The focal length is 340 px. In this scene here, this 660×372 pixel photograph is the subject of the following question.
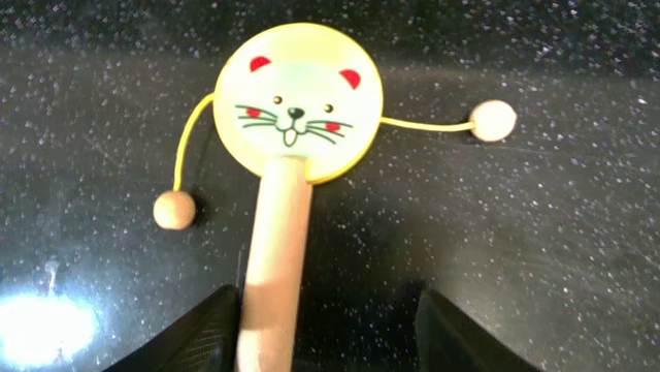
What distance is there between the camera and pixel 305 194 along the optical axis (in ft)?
0.28

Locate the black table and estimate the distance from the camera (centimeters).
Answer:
(557, 259), 9.5 centimeters

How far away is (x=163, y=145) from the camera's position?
0.11 m

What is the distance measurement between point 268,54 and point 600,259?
106 mm

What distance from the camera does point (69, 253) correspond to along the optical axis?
0.11 metres

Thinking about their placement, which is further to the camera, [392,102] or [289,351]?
[392,102]

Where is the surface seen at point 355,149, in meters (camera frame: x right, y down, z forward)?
(0.007, -0.010, 0.084)

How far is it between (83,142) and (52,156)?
1.2cm

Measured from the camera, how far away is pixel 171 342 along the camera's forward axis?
0.06m

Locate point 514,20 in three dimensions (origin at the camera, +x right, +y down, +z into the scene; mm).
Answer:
(58, -53, 105)

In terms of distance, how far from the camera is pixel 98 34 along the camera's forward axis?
0.12 metres

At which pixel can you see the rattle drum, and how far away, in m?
(300, 103), 0.083 m

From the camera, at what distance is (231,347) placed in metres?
0.08

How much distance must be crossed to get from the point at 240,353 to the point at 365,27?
0.10m

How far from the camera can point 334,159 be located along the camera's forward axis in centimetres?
8.4

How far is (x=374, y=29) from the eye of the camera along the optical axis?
0.351 ft

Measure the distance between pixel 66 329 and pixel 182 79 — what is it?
86 mm

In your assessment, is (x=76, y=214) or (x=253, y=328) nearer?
(x=253, y=328)

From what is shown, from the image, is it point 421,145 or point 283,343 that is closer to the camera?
point 283,343
